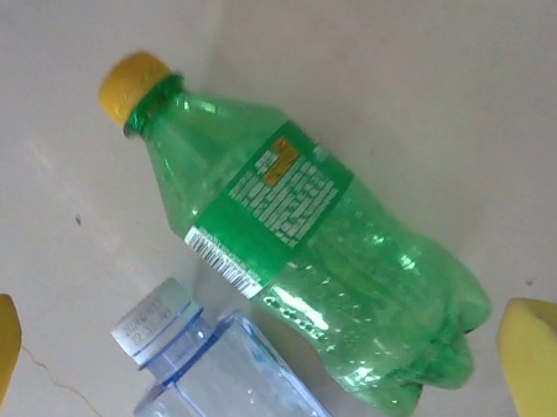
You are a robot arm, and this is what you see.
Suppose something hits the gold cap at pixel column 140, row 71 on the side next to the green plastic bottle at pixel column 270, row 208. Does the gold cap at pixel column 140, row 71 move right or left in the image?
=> left
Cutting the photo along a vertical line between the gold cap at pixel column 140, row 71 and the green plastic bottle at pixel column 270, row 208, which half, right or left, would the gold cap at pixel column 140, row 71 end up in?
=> left
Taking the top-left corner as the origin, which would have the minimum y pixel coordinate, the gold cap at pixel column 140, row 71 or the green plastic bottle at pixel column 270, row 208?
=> the gold cap
